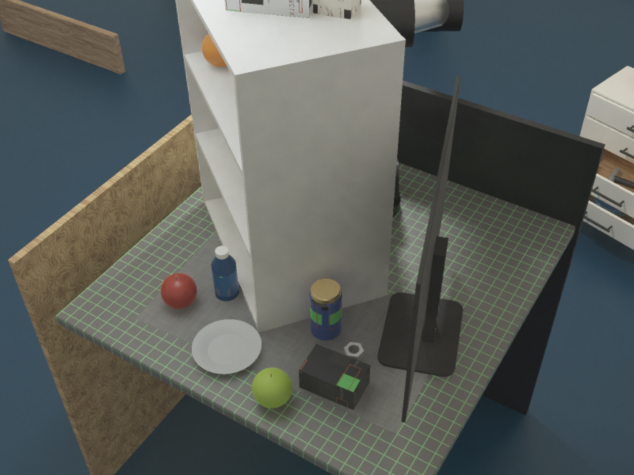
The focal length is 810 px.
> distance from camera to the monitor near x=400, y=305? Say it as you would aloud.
one hundred eighty-eight centimetres
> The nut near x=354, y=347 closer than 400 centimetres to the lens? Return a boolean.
true
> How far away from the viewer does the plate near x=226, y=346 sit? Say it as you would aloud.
one hundred eighty-one centimetres
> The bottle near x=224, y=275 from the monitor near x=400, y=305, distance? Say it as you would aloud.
forty-one centimetres
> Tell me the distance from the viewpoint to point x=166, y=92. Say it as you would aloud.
four hundred seven centimetres
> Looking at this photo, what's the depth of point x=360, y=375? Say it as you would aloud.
one hundred sixty-seven centimetres
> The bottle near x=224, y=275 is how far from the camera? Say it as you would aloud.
one hundred eighty-five centimetres
